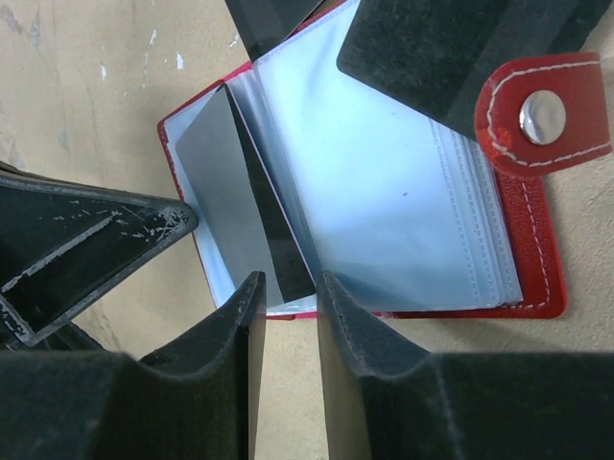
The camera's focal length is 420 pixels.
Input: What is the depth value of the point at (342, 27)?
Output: The depth of the point at (342, 27) is 12.4 cm.
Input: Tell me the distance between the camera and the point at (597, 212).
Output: Measured from the camera, the point at (597, 212) is 10.4 cm away.
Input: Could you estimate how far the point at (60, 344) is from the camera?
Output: The point at (60, 344) is at a depth of 36.8 cm.
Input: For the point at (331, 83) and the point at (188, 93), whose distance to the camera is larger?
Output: Of the pair the point at (331, 83) and the point at (188, 93), the one farther out is the point at (188, 93).
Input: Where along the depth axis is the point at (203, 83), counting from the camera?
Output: The distance between the lens and the point at (203, 83) is 17.9 cm.
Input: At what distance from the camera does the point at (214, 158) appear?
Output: The distance between the lens and the point at (214, 158) is 17.1 cm.
